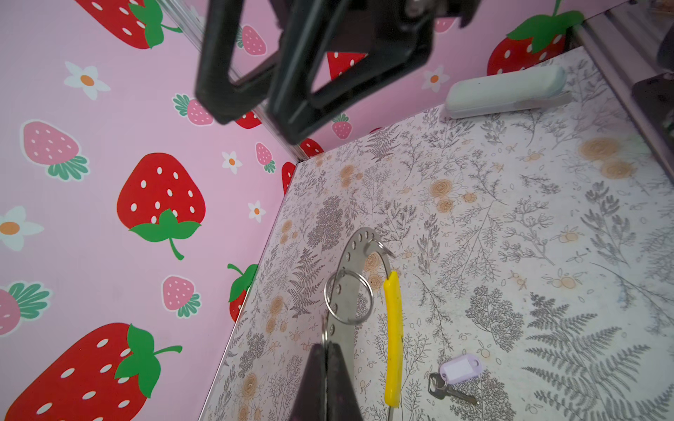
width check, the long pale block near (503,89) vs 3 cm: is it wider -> yes
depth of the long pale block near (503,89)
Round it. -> approximately 17 in
